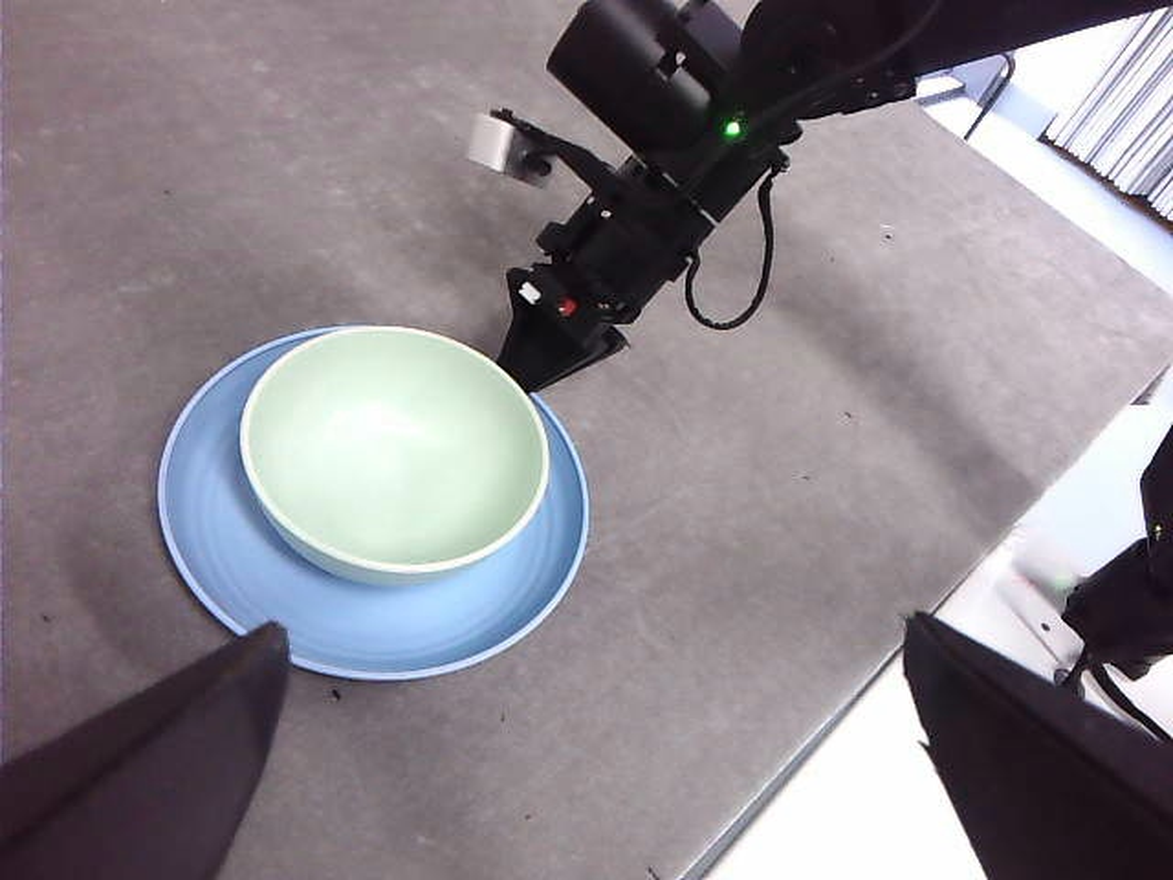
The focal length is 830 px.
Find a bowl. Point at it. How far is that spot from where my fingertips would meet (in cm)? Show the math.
Where the fingertips would meet: at (607, 641), depth ≈ 12.3 cm
Bowl: at (396, 453), depth ≈ 43.5 cm
Forward = object depth − fingertip depth = 43.5 − 12.3 = 31.2 cm
Right of the fingertips ≈ -10.7 cm
Down from the fingertips ≈ -2.3 cm
Total distance = √(forward² + right² + down²) = √(31.2² + (-10.7)² + (-2.3)²) = 33.1 cm
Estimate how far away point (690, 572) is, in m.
0.462
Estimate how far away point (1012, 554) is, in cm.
54.7
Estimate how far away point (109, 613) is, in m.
0.358
